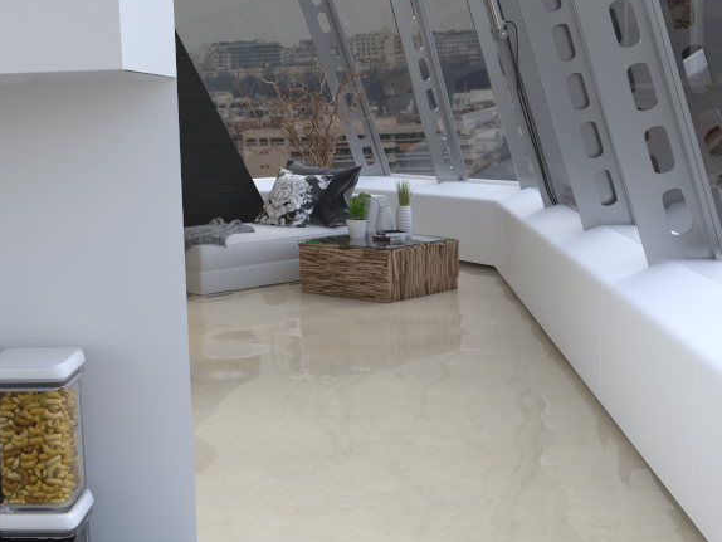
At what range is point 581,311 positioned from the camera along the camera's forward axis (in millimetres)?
5838

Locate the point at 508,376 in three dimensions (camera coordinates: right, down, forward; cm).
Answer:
(80, 58, 616)

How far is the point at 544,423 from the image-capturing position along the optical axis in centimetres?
526

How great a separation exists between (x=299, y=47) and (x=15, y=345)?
35.1 feet

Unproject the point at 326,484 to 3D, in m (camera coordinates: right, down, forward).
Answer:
(-0.14, 0.85, 4.42)

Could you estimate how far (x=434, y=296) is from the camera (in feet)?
28.8

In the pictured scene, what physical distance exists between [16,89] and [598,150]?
5696 millimetres

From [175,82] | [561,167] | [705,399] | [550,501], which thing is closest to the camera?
[175,82]

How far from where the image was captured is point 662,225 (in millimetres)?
5273

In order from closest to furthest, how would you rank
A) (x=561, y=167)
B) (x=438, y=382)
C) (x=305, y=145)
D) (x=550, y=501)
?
(x=550, y=501) → (x=438, y=382) → (x=561, y=167) → (x=305, y=145)

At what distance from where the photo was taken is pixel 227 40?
11.8 meters

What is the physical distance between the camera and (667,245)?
529 centimetres

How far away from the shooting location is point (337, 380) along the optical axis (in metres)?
6.12

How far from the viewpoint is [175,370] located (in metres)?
1.53

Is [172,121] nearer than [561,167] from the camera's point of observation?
Yes

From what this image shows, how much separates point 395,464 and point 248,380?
1.68 metres

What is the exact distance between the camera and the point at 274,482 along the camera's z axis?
4446mm

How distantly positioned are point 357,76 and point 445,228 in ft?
7.80

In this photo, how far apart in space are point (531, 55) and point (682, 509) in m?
4.64

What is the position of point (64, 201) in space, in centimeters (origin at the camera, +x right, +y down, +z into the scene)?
(-40, -9, 149)

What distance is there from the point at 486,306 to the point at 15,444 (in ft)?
23.2

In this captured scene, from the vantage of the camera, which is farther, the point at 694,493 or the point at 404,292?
the point at 404,292

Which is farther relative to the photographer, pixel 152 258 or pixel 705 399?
pixel 705 399
